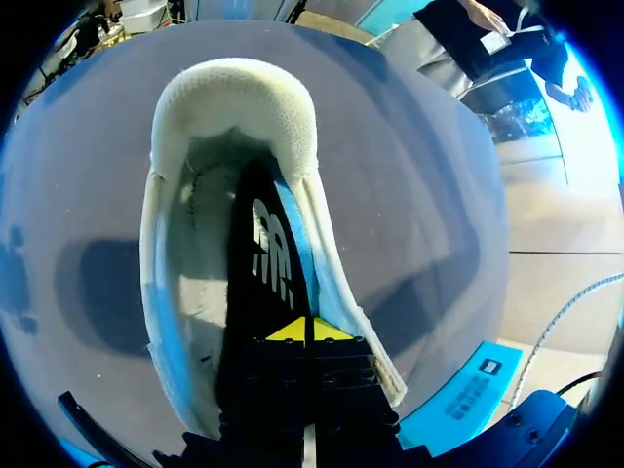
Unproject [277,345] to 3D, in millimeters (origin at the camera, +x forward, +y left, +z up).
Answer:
(76, 14, -44)

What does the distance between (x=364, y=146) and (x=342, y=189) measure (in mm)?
59

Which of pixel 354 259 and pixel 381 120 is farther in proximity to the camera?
pixel 381 120

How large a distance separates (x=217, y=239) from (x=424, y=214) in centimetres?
23.2

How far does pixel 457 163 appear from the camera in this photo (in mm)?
283

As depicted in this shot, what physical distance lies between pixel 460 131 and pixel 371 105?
274 mm

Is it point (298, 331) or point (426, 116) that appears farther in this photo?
point (426, 116)

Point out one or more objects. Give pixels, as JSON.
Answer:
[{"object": "black insole", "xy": [264, 253]}]

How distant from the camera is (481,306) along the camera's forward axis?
0.329m

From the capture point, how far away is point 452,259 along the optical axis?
0.261m

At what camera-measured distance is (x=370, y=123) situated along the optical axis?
20.1 cm

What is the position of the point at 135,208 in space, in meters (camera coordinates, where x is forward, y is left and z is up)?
(0.115, 0.135, 0.023)

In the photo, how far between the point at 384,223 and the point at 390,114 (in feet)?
0.482

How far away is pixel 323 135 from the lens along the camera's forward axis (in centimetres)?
17.7

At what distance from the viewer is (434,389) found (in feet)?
0.874

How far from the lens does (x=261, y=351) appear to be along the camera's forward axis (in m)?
0.072

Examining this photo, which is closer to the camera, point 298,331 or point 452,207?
point 298,331

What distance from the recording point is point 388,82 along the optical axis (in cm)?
22.1
